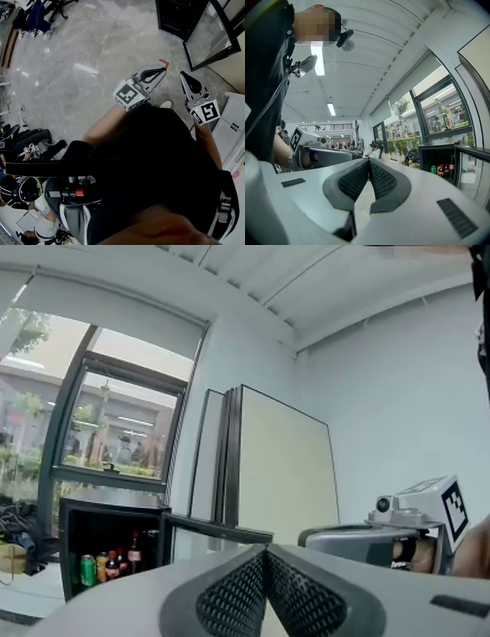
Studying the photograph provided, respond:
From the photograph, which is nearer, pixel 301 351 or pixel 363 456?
pixel 363 456

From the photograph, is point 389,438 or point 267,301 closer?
point 389,438

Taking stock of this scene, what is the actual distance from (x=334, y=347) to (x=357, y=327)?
0.296 meters

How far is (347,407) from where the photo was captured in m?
1.374

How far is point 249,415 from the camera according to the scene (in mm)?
1065

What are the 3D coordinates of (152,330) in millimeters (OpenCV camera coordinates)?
(-770, -918, 1363)

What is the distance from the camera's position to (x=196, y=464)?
1156 mm

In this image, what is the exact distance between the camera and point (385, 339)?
1.179 m

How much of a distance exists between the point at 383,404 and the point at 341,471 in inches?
23.71

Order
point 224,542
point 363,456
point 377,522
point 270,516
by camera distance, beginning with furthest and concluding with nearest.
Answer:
point 363,456
point 270,516
point 224,542
point 377,522

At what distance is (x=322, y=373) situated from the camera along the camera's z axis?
168.0 cm

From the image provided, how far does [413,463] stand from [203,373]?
5.143 feet

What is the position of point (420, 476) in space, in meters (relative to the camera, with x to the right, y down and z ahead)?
(1.066, 0.199, 0.827)

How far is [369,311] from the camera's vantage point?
122.5cm

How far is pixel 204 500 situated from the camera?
1.108 metres

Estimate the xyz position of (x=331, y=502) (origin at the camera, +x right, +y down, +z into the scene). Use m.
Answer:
(0.637, 0.448, 1.215)

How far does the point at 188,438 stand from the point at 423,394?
63.71 inches

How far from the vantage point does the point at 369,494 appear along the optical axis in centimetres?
106.9

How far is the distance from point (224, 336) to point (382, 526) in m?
1.681

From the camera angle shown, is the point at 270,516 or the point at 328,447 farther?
the point at 328,447

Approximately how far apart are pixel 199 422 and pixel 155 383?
1.807 ft

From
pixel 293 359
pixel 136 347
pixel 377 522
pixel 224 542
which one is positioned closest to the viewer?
pixel 377 522

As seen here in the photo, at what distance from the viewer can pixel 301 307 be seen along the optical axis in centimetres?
158.2
